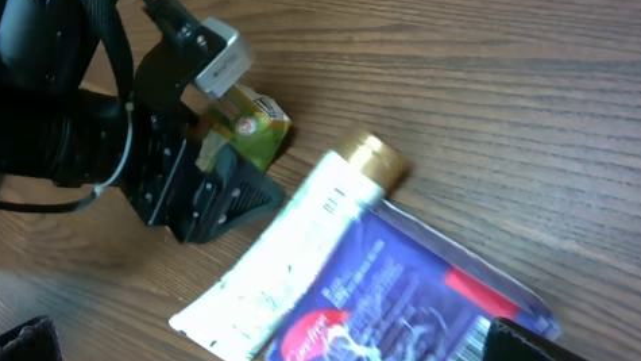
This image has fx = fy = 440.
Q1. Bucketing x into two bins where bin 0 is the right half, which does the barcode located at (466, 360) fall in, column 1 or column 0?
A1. Column 0

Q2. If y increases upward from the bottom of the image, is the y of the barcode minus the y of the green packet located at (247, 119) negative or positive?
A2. Negative

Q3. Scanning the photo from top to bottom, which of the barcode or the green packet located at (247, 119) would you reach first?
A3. The green packet

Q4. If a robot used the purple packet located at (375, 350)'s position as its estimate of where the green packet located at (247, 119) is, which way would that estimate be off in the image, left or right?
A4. Right

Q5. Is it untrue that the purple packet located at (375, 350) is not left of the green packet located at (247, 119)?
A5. No

